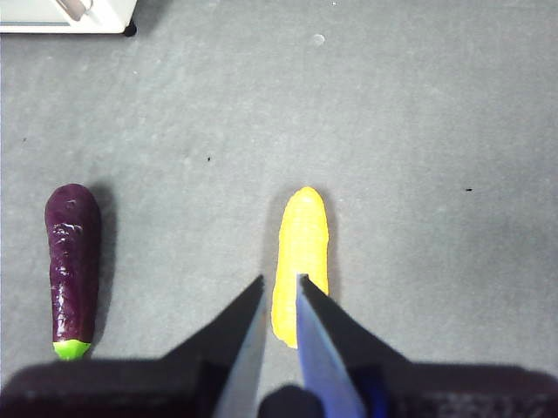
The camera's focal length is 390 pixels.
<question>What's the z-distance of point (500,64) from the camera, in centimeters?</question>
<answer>Estimated at 39.2 centimeters.</answer>
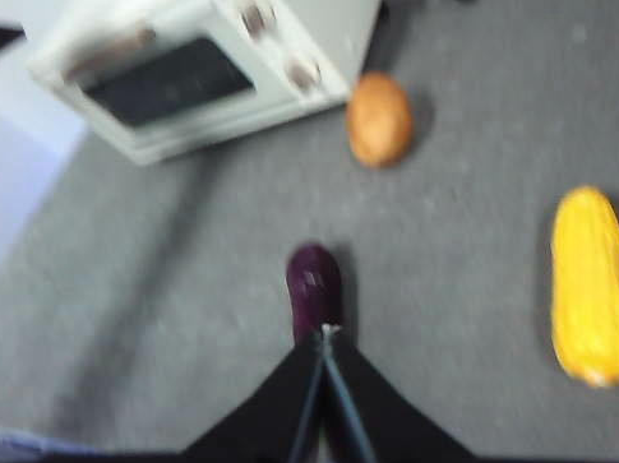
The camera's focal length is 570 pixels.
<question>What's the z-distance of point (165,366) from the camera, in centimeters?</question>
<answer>Estimated at 56.3 centimeters.</answer>
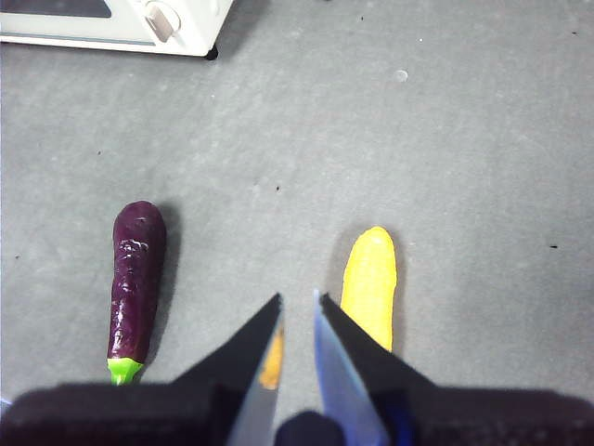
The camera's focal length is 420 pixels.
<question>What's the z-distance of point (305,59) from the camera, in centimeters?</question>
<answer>Estimated at 47.4 centimeters.</answer>
